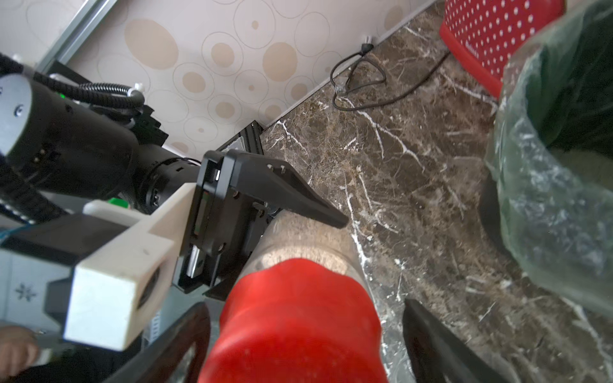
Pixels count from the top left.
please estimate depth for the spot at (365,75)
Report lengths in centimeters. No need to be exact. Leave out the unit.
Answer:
58
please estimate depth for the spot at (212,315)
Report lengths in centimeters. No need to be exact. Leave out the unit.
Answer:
15
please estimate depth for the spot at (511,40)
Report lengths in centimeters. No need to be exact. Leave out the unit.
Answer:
32
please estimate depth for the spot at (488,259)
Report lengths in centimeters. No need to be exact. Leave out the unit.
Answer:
33
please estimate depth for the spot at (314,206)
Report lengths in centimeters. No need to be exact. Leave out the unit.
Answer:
14
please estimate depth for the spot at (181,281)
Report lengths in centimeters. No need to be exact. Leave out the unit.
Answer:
16
